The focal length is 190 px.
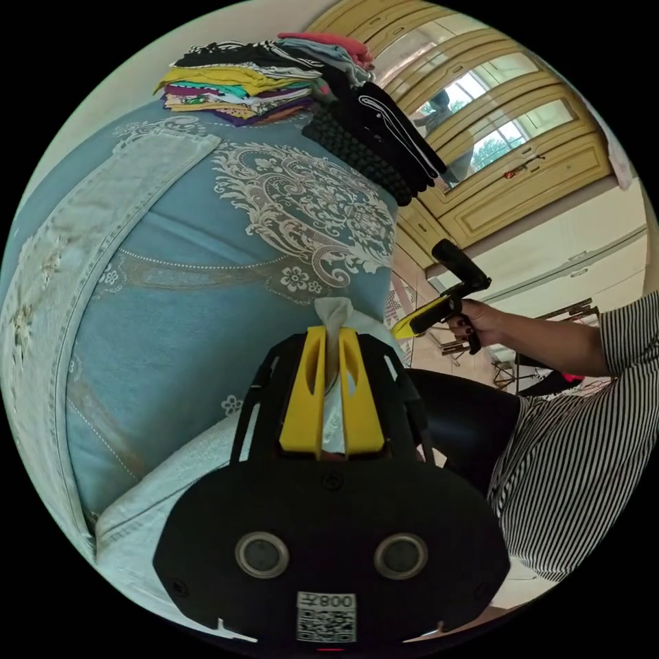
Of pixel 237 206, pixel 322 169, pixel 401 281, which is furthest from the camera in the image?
pixel 401 281

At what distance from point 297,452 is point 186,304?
0.675 feet

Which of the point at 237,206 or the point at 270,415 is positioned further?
the point at 237,206

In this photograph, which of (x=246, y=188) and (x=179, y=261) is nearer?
(x=179, y=261)

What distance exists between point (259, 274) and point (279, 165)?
1.056 feet

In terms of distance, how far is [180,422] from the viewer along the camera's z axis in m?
0.14

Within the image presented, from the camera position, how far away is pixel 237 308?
0.671 feet

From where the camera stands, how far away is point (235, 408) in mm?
174

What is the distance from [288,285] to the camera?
0.25 metres

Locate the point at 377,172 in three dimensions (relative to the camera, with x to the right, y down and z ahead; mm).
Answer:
(145, -530, 484)

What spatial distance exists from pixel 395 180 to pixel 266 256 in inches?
22.08

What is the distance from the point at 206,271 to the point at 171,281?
48 mm

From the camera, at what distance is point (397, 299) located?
1484mm

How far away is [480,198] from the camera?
1148mm

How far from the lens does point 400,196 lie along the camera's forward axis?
21.23 inches

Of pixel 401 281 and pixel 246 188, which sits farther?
pixel 401 281

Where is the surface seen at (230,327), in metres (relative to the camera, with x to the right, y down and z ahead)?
(-0.112, -0.009, 0.195)

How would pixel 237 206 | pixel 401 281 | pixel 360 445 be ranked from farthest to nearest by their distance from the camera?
pixel 401 281 > pixel 237 206 > pixel 360 445

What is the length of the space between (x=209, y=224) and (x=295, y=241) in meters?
0.14

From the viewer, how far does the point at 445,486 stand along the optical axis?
0.04 meters

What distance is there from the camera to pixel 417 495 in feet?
0.14

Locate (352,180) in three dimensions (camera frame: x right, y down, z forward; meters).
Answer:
(0.056, -0.450, 0.453)

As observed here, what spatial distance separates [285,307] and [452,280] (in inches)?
87.03
